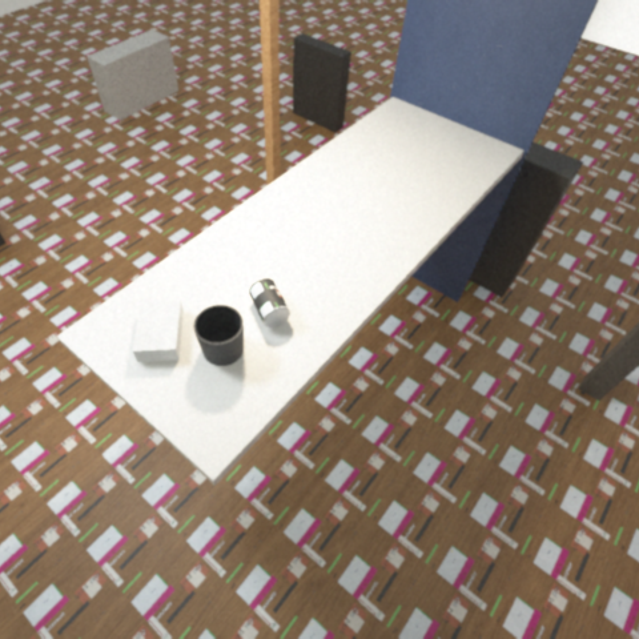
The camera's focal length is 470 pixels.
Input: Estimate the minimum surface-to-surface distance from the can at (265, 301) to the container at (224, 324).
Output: 5.7 centimeters.
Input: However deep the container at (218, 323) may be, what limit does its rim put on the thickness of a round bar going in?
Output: 10.4 centimeters.
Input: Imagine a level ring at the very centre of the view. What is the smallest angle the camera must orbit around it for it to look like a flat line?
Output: 53 deg.
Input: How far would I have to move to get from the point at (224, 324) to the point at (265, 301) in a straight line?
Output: 11.4 centimeters.
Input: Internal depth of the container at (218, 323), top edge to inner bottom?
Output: 9.8 centimeters.
